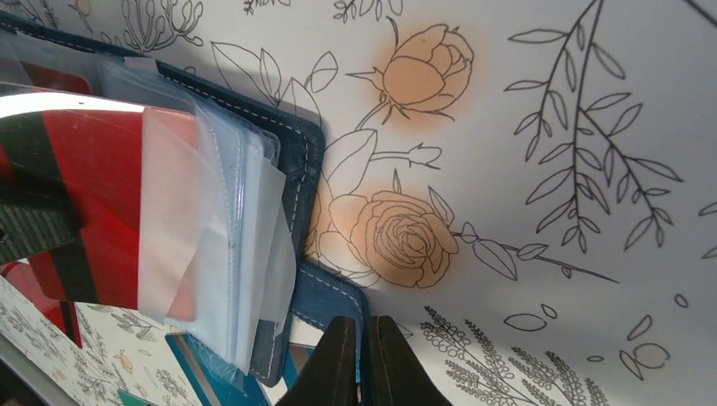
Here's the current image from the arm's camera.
Estimate the camera's range to the red card located at (93, 203). Use centimetres. About 10.6 cm.
Determine whether the surface at (364, 321) is positioned at a distance of less than 23 cm from the camera. Yes
How do the surface at (123, 245) and the surface at (181, 386) compare, which is closer to the camera? Pretty sure it's the surface at (123, 245).
Camera-to-surface at (323, 323) range, in centimetres? 11.1 cm from the camera.
What's the distance from my viewpoint to the surface at (292, 146), in centimetres? The camera is 9.3 cm from the surface at (292, 146).
From where this photo was taken, how far away is the surface at (137, 45), in centimetres? It's about 11.1 cm away.
Tell me the distance from the viewpoint to the surface at (148, 198). Use centimetres. 10.4 cm.
